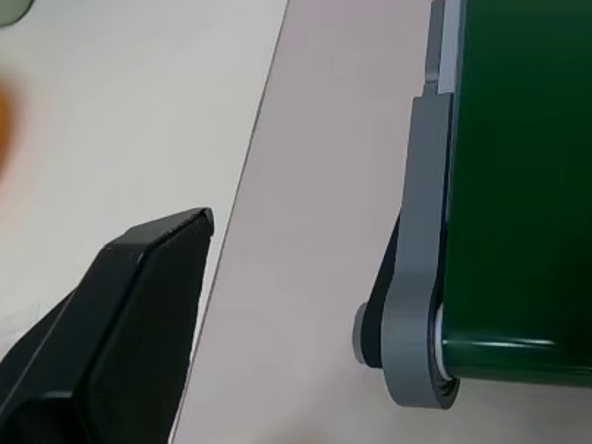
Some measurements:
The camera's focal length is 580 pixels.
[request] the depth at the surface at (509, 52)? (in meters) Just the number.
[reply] 0.178
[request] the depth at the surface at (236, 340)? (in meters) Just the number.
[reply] 0.268
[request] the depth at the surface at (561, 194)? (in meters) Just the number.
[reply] 0.150
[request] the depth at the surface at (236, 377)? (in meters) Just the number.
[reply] 0.260
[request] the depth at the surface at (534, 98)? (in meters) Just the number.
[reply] 0.166
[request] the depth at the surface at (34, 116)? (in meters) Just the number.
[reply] 0.434
